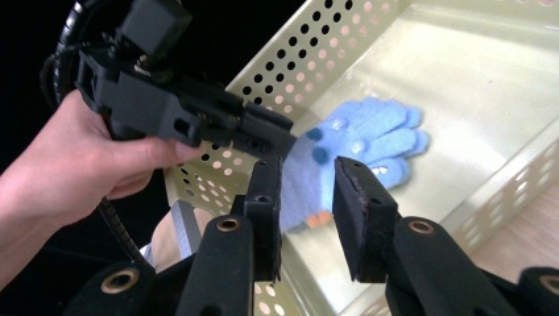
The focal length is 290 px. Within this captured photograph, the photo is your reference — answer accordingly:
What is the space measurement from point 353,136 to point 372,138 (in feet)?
0.046

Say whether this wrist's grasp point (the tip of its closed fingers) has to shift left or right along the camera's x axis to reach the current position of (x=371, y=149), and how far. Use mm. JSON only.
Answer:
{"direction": "right", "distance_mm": 60}

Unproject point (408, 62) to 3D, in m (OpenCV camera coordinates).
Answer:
(0.116, -0.086, 0.258)

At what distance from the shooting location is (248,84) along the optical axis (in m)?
0.261

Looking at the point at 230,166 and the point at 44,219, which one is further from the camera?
the point at 230,166

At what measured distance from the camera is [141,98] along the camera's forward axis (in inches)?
6.37

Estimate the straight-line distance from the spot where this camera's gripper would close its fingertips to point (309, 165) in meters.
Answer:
0.118

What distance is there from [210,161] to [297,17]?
157 mm

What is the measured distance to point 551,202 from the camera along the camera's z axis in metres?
0.155

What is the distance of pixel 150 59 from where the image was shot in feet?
0.582

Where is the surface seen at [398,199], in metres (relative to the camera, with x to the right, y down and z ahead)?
(0.086, 0.030, 0.205)

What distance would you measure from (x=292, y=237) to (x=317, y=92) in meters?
0.150

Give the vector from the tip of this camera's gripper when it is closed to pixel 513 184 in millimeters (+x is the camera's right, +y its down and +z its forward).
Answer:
(92, 5, 10)

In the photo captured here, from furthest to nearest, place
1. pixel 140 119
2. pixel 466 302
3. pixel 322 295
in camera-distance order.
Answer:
pixel 322 295
pixel 140 119
pixel 466 302

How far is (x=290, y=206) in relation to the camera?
0.225m

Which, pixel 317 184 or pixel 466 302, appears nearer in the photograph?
pixel 466 302

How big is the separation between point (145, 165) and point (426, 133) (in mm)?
200

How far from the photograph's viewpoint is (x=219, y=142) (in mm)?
182

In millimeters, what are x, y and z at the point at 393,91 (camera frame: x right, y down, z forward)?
(101, -59, 253)

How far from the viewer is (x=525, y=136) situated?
17.6 cm

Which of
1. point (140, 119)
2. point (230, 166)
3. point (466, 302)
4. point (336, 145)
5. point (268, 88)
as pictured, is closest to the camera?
point (466, 302)

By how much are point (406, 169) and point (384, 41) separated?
15.3 centimetres

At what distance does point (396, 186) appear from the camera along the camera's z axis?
8.30 inches

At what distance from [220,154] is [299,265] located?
13.1cm

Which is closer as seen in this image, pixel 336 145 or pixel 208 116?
pixel 208 116

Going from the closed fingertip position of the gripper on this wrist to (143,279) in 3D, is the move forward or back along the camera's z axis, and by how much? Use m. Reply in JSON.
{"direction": "back", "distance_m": 0.058}

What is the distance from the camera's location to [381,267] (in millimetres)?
70
